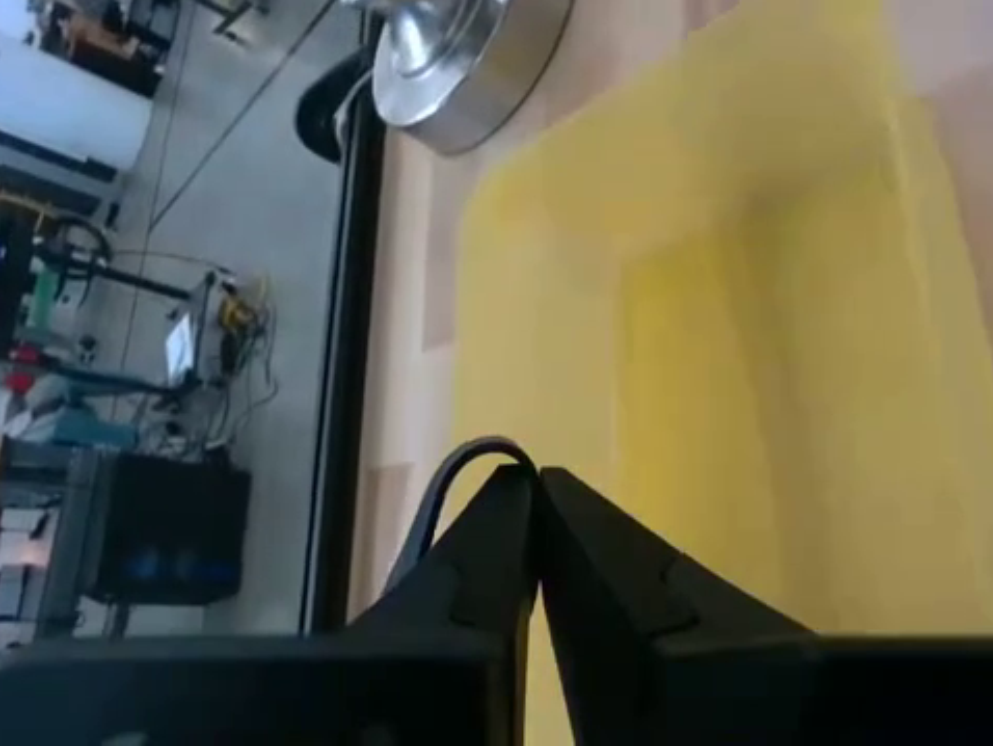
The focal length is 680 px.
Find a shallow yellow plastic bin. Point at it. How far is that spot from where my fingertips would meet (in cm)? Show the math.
Where the fingertips would meet: at (535, 496), depth ≈ 11.0 cm
Shallow yellow plastic bin: at (723, 339), depth ≈ 21.2 cm
Ahead = object depth − fingertip depth = 21.2 − 11.0 = 10.2 cm
Right of the fingertips ≈ 6.9 cm
Down from the fingertips ≈ -3.1 cm
Straight-line distance = √(ahead² + right² + down²) = √(10.2² + 6.9² + (-3.1)²) = 12.7 cm
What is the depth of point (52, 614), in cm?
228.9
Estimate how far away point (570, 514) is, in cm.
8.6
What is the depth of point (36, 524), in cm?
266.1
